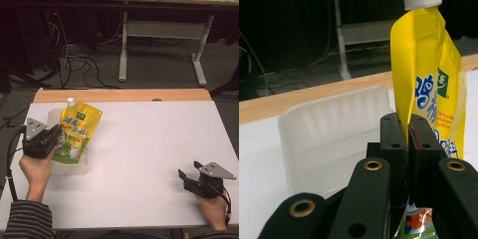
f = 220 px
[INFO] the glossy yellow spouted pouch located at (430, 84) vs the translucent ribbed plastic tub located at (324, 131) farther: translucent ribbed plastic tub
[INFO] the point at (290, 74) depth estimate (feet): 5.9
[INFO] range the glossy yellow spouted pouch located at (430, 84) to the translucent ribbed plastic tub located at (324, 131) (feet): 0.6
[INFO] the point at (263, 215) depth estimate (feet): 0.8
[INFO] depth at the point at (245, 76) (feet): 5.6
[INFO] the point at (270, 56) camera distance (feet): 5.6
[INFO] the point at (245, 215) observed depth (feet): 0.8
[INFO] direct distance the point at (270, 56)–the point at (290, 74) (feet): 0.6
